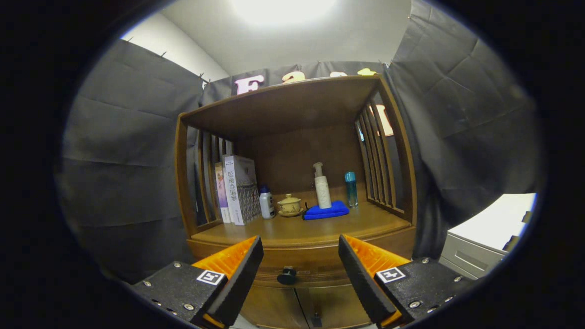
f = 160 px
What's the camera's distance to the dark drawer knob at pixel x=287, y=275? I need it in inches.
10.2 in

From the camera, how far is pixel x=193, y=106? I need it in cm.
108.0 cm

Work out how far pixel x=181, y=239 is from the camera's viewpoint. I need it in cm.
73.2 cm

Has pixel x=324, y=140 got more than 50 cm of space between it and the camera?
yes

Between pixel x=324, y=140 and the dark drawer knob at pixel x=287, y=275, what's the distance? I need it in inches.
21.9 in

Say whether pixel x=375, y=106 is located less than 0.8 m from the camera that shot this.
yes

